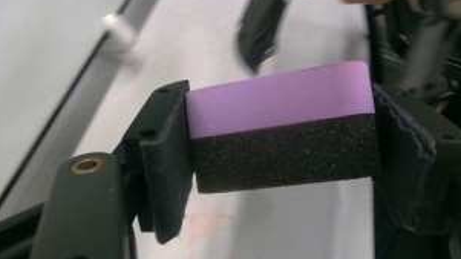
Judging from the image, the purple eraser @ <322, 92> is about 2.1 inches long.
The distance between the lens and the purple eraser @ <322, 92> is 3.7 inches.
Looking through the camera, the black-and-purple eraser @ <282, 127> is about 3.7 inches away.
